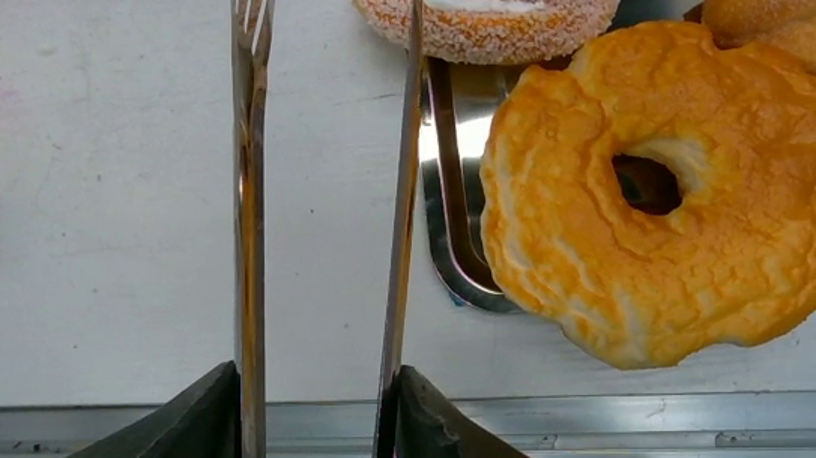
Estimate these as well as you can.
- Does a rightward nudge carry the ridged pastry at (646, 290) away from the centre or toward the centre of the image?
- away from the centre
- After a quarter turn to the left, which edge would the ridged pastry be closer to, the top or bottom?
- top
